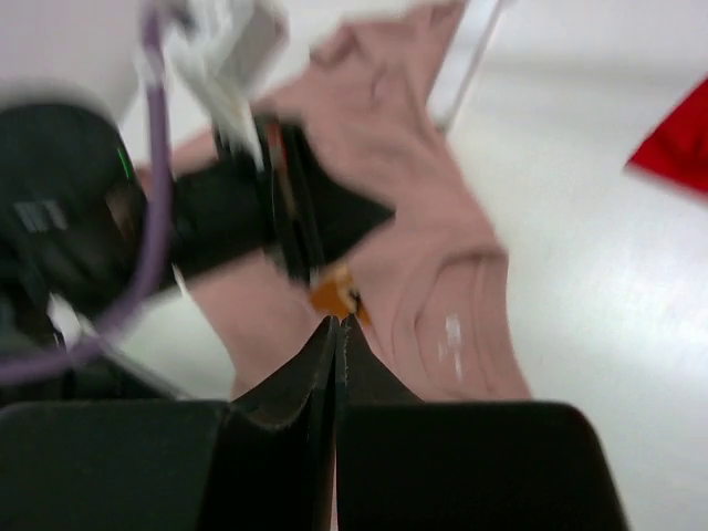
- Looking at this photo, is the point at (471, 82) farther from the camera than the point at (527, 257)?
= yes
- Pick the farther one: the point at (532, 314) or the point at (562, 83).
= point at (562, 83)
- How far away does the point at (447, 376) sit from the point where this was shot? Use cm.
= 35.4
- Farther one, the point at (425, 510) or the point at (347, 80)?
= point at (347, 80)
